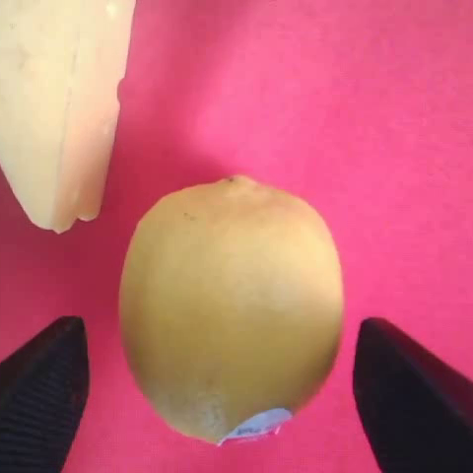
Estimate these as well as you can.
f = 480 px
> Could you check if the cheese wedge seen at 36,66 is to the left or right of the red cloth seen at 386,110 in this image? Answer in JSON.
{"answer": "left"}
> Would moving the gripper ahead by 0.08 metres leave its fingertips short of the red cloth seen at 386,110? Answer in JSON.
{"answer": false}
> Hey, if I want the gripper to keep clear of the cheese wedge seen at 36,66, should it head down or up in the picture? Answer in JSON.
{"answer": "down"}
